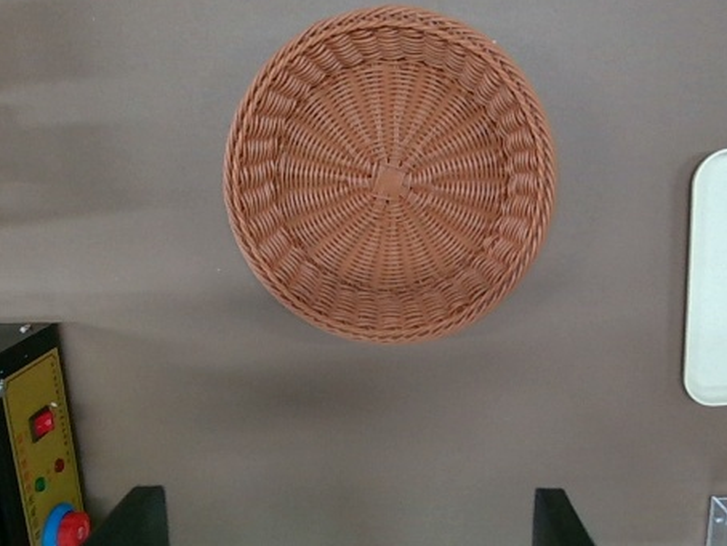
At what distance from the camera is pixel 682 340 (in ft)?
2.04

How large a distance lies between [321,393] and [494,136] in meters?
0.31

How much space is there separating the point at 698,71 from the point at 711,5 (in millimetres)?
57

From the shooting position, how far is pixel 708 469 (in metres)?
0.65

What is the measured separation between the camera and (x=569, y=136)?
23.12 inches

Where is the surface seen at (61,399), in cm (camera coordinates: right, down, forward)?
(-30.7, 13.0, 64.6)

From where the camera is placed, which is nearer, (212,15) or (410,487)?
(212,15)

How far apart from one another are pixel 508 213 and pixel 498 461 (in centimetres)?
27.5

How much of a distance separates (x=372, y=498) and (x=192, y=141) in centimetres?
42.0

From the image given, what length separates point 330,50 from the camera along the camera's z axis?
0.55 m

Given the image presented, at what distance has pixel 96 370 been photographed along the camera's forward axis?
66.4cm

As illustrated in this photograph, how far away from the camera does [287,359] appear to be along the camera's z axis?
0.65 meters

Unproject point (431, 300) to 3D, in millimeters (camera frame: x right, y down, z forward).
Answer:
(67, 27, 599)

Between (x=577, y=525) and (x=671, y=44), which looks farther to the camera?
(x=671, y=44)

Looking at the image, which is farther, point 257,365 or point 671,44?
point 257,365

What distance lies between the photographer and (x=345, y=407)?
2.161 ft

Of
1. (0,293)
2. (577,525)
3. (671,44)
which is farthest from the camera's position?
(0,293)

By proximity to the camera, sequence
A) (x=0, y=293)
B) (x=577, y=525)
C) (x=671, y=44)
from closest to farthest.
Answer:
1. (x=577, y=525)
2. (x=671, y=44)
3. (x=0, y=293)

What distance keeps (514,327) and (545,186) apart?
159 mm

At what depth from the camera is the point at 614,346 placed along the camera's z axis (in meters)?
0.63

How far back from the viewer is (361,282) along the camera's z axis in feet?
2.01

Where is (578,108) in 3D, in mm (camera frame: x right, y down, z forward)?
(204, -156, 582)

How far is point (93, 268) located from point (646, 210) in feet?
1.82
